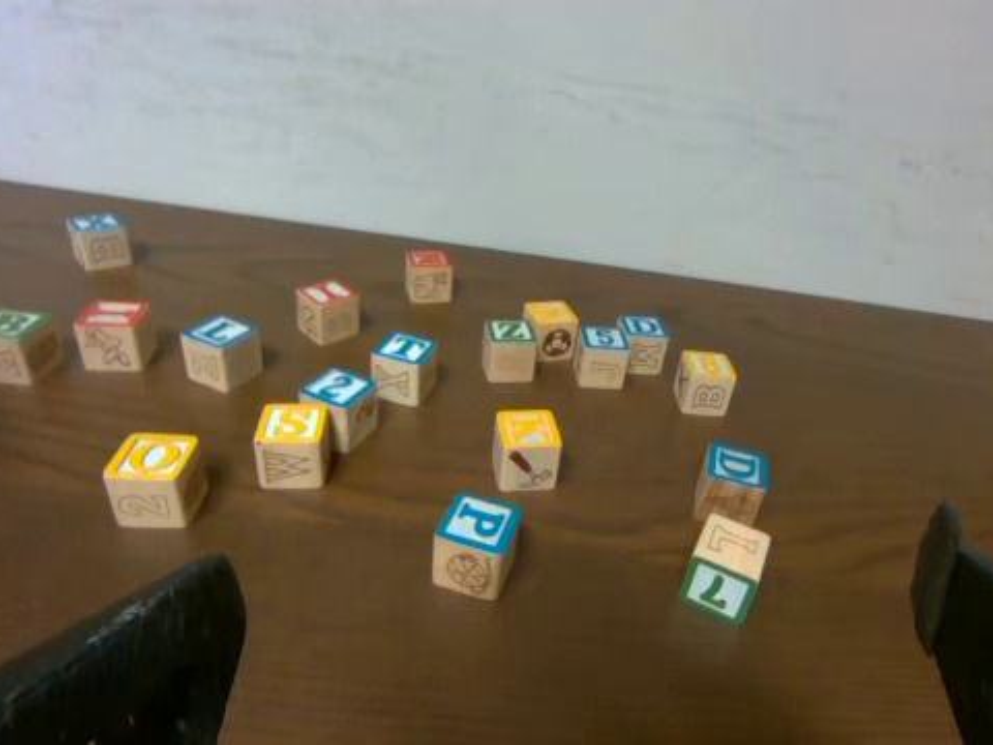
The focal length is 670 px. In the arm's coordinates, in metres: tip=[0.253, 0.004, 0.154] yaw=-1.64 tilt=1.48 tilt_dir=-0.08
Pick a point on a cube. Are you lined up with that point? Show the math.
Cube: pixel (478, 528)
Spot straight below the gripper: below the image
Gap right in the image ≈ -0.026 m
Gap up in the image ≈ 0.148 m
Image right, in the arm's axes = (cos(yaw), sin(yaw)) = (cos(-1.64), sin(-1.64)) = (-0.069, -0.998)
Image up, in the arm's axes = (-sin(yaw), cos(yaw)) = (0.998, -0.069)
Move = gap right · image right + gap up · image up = -0.026 · (-0.069, -0.998) + 0.148 · (0.998, -0.069) = (0.149, 0.016) m
New position = tip + move = (0.253, 0.004) + (0.149, 0.016) = (0.402, 0.020) m
Length of the move = √(0.149² + 0.016²) = 0.150 m
Lined up (within 0.02 m)? 0.150 ≥ 0.02, so no
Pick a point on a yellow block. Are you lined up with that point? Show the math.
Yellow block: pixel (294, 423)
Spot straight below the gripper: below the image
Gap right in the image ≈ -0.122 m
Gap up in the image ≈ 0.201 m
Image right, in the arm's axes = (cos(yaw), sin(yaw)) = (cos(-1.64), sin(-1.64)) = (-0.069, -0.998)
Image up, in the arm's axes = (-sin(yaw), cos(yaw)) = (0.998, -0.069)
Move = gap right · image right + gap up · image up = -0.122 · (-0.069, -0.998) + 0.201 · (0.998, -0.069) = (0.209, 0.108) m
New position = tip + move = (0.253, 0.004) + (0.209, 0.108) = (0.462, 0.112) m
Length of the move = √(0.209² + 0.108²) = 0.235 m
Lined up (within 0.02 m)? 0.235 ≥ 0.02, so no
